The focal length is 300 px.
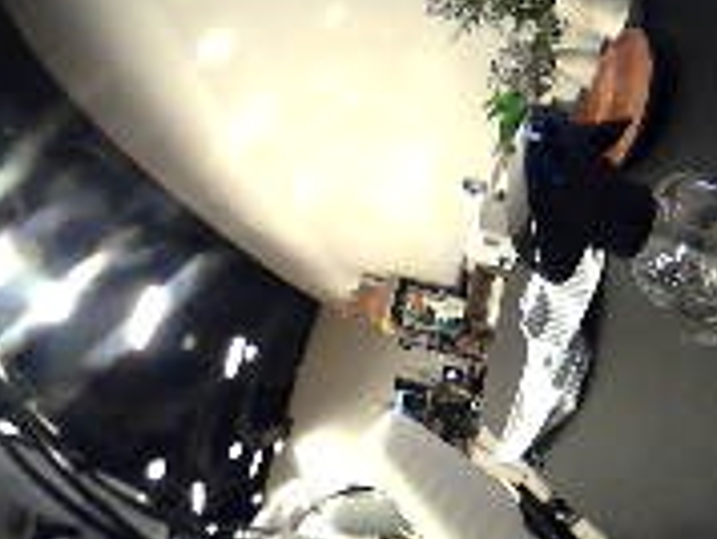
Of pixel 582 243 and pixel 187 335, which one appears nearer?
pixel 582 243

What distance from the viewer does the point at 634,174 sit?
0.308 m

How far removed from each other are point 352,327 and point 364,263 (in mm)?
3434

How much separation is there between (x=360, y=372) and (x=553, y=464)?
226.20 inches

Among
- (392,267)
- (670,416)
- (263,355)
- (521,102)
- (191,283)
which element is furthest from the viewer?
(263,355)

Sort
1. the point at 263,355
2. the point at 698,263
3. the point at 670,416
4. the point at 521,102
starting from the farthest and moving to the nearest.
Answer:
1. the point at 263,355
2. the point at 521,102
3. the point at 670,416
4. the point at 698,263

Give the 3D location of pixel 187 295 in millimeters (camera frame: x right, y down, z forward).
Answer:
(-2190, 351, 3727)

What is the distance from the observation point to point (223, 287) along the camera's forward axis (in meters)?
4.294

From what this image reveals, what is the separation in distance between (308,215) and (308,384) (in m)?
4.638

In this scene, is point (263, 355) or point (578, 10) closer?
point (578, 10)

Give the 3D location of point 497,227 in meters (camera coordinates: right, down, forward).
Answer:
(0.453, -0.137, 0.928)

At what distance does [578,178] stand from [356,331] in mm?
6250

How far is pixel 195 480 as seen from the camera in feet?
12.759

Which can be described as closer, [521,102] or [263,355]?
[521,102]

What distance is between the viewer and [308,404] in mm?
5952

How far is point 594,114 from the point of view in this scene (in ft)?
1.341

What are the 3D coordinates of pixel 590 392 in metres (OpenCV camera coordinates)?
(0.306, 0.177, 0.326)

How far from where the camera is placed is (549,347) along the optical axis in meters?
0.396

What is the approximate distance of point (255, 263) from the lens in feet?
15.903

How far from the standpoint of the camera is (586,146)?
0.090m

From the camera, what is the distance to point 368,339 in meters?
6.038

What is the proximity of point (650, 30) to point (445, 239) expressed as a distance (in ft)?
5.907

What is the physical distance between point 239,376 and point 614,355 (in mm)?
5306
